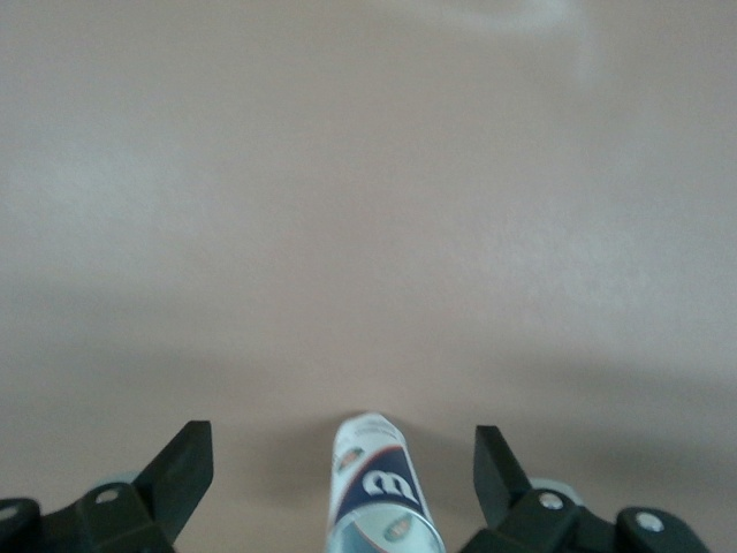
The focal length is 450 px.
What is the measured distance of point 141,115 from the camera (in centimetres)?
46.4

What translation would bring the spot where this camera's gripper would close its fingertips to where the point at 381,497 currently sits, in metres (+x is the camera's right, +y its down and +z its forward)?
(0.017, 0.080, 0.128)

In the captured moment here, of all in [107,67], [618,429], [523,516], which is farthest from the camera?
[618,429]

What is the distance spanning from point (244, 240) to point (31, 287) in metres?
0.23

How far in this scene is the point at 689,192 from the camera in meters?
0.50

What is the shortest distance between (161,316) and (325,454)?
0.23 metres

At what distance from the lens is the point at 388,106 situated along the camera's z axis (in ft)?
1.57

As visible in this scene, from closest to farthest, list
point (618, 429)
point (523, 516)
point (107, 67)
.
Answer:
point (523, 516), point (107, 67), point (618, 429)

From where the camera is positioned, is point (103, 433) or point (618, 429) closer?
point (103, 433)

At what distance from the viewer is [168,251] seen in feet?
1.53

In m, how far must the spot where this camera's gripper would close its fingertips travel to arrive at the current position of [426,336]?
0.33

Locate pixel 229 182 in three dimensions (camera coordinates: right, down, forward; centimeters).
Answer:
(-15.0, -10.4, 47.0)

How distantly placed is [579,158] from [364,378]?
33.7 centimetres

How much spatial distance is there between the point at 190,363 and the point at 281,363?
9.6 cm

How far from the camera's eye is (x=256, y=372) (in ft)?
1.55

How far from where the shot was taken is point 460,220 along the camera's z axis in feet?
1.59

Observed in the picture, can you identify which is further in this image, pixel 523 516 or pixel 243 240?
pixel 243 240

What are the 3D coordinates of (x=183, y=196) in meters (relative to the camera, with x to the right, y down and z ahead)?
(-0.198, -0.089, 0.467)

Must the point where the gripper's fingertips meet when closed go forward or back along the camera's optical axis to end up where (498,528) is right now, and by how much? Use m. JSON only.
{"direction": "back", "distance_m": 0.068}

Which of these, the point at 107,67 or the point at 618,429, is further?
the point at 618,429

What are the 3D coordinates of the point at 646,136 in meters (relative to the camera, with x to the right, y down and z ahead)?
(0.306, -0.161, 0.493)

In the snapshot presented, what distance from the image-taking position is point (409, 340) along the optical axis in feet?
1.58

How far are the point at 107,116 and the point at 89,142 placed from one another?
3.3 centimetres

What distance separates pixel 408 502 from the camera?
29.1cm

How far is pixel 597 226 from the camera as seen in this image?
1.613 ft

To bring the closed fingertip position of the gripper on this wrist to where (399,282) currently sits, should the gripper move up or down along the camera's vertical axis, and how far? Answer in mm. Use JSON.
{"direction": "up", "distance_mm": 61}

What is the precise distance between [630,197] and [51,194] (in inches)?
24.50
